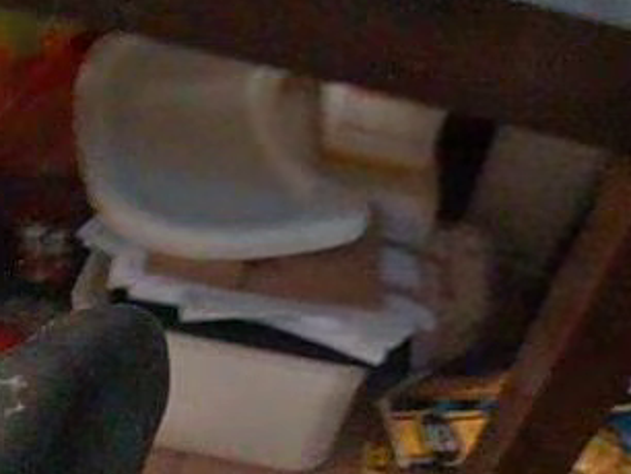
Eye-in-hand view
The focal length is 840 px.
Which one is more in the foreground, the surface at (x=40, y=207) or the surface at (x=145, y=347)? The surface at (x=145, y=347)
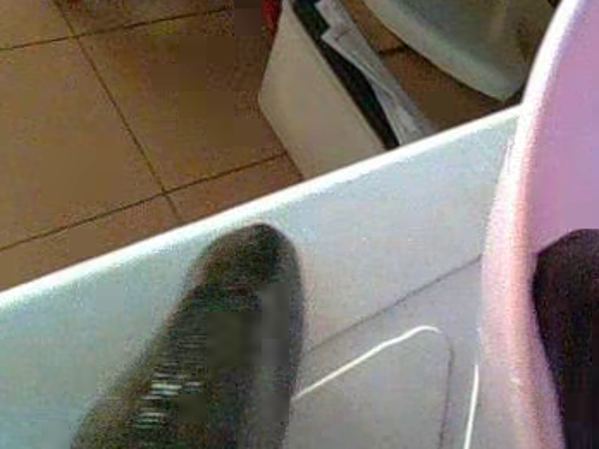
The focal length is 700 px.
Which one is more in the foreground, the surface at (x=140, y=179) or the surface at (x=432, y=301)? The surface at (x=432, y=301)
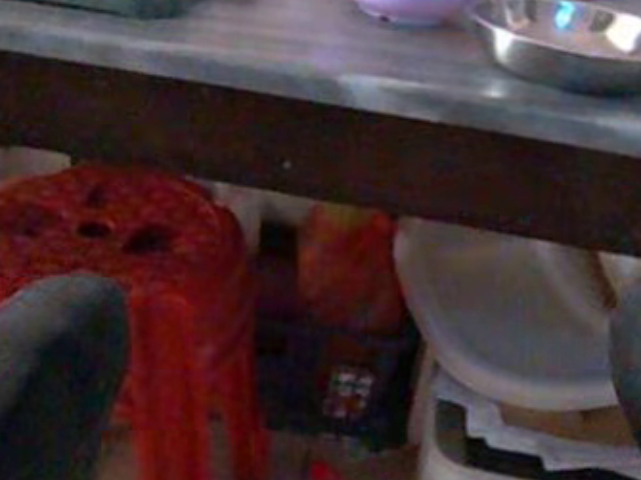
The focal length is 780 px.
Which one is more in the foreground, the surface at (x=100, y=308) or the surface at (x=617, y=18)? The surface at (x=100, y=308)
